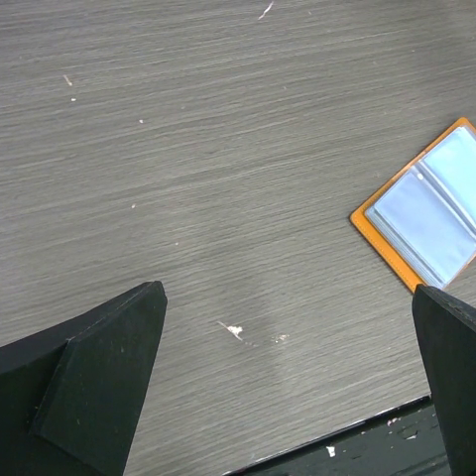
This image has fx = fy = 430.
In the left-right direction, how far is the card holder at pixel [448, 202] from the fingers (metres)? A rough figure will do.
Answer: 0.14 metres right
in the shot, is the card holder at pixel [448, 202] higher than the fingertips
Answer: yes
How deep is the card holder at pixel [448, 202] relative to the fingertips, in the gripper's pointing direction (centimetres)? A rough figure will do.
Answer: 19 centimetres
